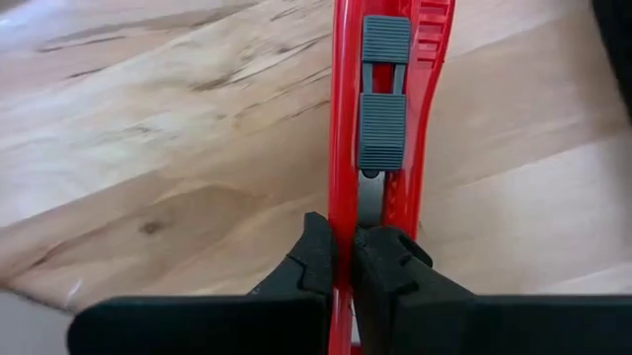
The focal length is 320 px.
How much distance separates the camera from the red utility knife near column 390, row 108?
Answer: That's 8.9cm.
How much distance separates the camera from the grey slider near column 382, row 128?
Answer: That's 8.9cm.
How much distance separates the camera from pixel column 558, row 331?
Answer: That's 3.6cm.
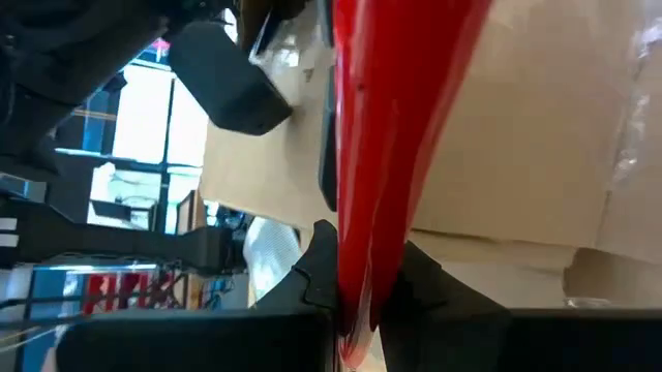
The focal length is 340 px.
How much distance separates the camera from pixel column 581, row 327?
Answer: That's 3.4cm.
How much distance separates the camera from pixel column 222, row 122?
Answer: That's 14.6cm.
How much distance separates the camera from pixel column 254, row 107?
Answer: That's 15.9cm.
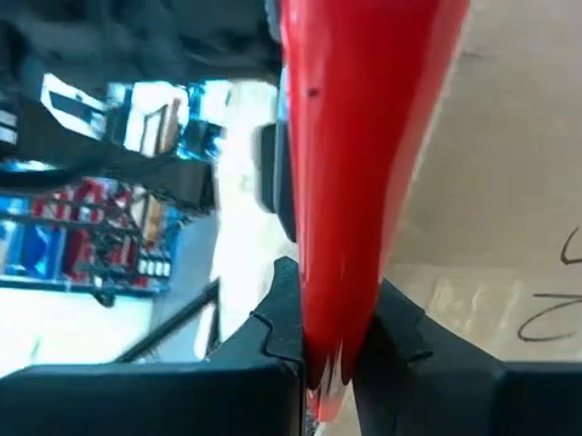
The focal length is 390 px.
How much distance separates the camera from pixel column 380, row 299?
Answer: That's 8.0cm.
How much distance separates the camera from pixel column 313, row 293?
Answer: That's 6.7cm.
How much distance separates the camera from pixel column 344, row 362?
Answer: That's 7.8cm.
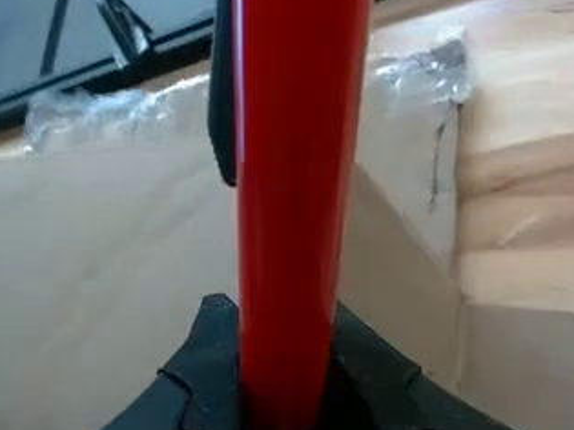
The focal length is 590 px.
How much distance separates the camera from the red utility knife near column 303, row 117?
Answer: That's 5.3cm.
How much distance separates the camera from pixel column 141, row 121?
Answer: That's 37.2cm.
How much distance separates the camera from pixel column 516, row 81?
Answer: That's 27.6cm.
